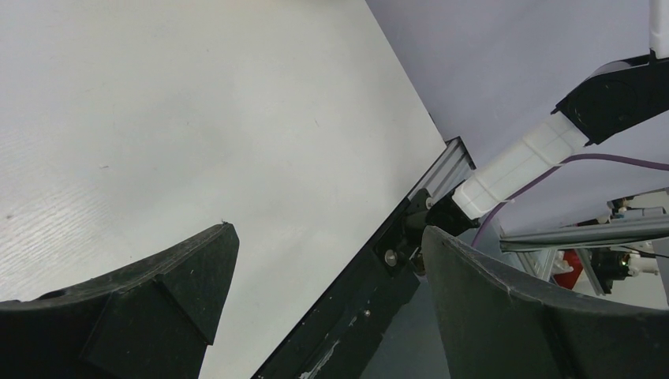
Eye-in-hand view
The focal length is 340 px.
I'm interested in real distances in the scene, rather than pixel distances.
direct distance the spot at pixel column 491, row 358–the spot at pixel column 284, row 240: 43 centimetres.
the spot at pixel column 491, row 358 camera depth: 8 centimetres.
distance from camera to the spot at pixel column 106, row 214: 37 centimetres.
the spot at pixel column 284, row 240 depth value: 49 centimetres.
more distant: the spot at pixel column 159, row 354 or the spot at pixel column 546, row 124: The spot at pixel column 546, row 124.
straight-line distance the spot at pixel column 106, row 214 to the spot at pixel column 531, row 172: 53 centimetres.
